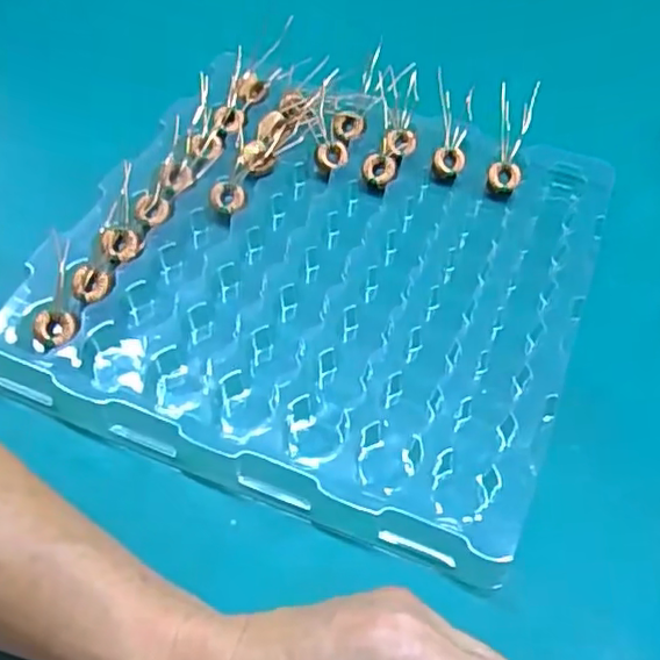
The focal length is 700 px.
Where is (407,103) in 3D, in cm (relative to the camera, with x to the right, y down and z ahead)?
(5.4, -15.6, 48.7)

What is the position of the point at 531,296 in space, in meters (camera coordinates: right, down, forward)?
(0.116, -0.019, 0.401)

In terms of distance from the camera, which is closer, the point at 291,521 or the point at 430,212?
the point at 291,521

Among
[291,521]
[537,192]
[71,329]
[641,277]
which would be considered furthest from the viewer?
[537,192]

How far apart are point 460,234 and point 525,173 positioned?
6.8 cm

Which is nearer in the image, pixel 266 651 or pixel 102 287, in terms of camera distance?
pixel 266 651

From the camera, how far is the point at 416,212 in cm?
44.3

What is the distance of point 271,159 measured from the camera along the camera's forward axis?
44.8 cm

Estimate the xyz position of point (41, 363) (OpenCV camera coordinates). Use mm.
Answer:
(-146, 17, 355)

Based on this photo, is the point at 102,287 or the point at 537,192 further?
the point at 537,192

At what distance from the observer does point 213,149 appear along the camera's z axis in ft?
1.466

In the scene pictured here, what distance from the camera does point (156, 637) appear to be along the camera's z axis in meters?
0.236

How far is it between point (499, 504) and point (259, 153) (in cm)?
25.9

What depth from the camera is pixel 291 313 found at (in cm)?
39.4

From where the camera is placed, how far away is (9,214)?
1.389 ft

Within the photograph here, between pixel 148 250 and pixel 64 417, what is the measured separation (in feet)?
0.346

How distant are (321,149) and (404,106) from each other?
0.081m

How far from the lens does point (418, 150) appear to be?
18.12 inches

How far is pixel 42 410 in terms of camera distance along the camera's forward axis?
13.89 inches

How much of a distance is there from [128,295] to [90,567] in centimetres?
16.5

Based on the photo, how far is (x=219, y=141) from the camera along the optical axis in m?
0.454

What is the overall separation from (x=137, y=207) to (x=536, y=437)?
0.261 metres

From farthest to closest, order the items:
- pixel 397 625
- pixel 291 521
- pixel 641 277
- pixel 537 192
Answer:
1. pixel 537 192
2. pixel 641 277
3. pixel 291 521
4. pixel 397 625
